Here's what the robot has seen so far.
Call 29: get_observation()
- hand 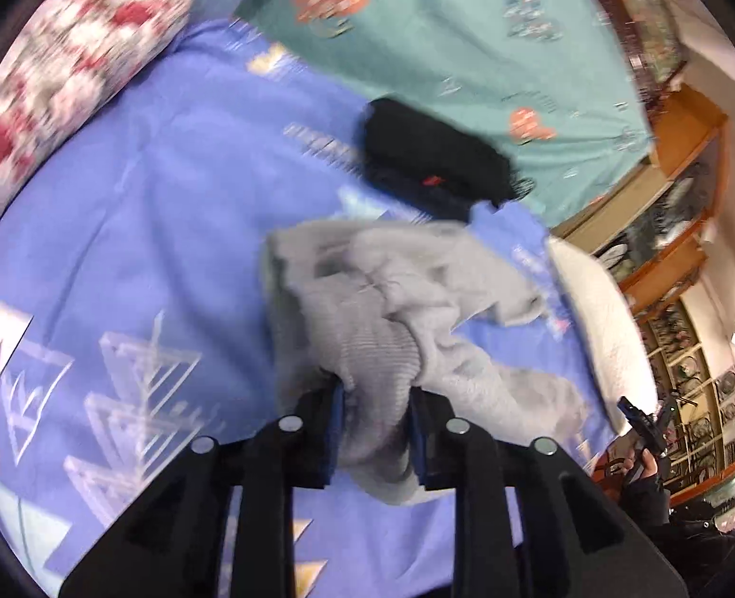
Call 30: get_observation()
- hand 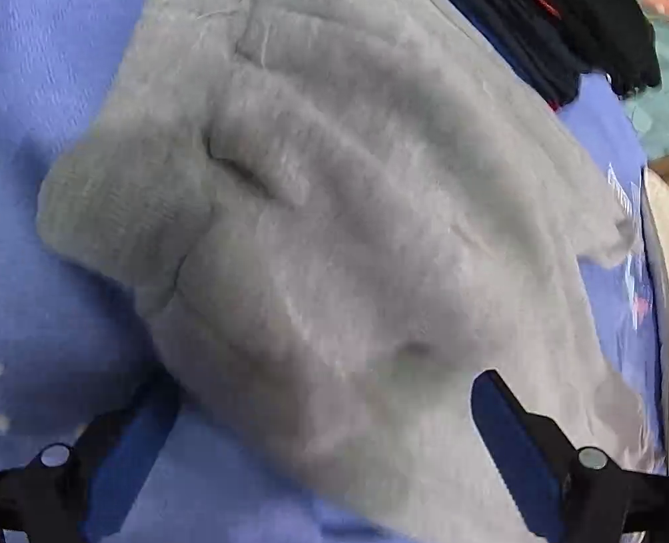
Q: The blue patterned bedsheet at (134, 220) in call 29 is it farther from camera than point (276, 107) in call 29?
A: no
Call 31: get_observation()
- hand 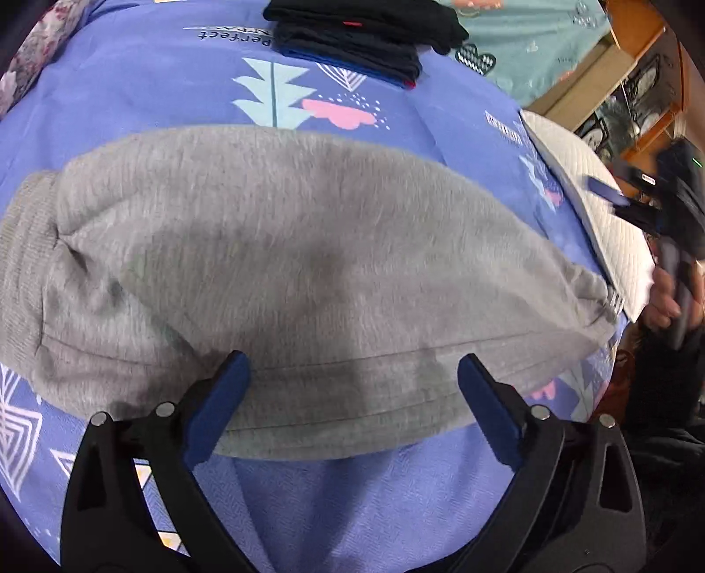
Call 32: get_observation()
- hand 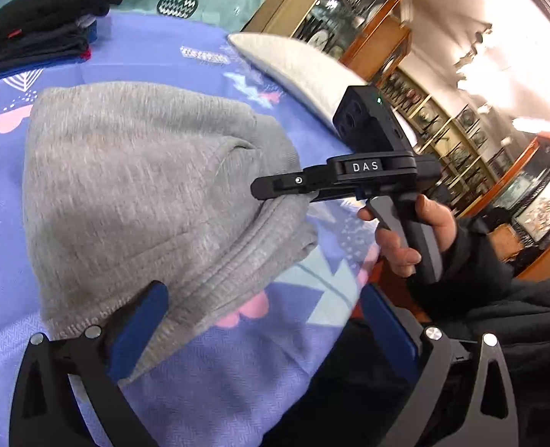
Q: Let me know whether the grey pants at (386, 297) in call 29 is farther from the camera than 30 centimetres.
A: no
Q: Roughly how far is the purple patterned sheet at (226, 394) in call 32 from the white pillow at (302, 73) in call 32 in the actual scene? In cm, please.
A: My estimate is 71.4 centimetres.
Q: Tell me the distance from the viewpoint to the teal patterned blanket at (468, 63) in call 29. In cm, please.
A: Somewhere near 45.0 centimetres.
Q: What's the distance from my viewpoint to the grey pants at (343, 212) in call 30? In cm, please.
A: It's 12.9 centimetres away.
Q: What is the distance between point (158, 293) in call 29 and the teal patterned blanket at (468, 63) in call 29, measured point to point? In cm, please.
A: About 68.1 centimetres apart.
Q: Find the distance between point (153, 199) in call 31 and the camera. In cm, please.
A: Maybe 8.5 centimetres.
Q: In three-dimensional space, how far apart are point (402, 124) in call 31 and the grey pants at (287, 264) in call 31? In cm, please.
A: That's roughly 25.8 centimetres.
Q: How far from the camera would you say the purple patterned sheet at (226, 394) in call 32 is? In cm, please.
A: I'd estimate 11.4 centimetres.
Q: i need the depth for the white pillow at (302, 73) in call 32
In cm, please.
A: Its depth is about 57.4 centimetres.
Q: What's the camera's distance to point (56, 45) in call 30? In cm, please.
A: I'd say 10.0 centimetres.
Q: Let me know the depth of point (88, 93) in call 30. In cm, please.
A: Looks like 10.7 centimetres.
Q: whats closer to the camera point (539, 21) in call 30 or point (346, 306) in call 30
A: Point (346, 306) in call 30 sits closer.
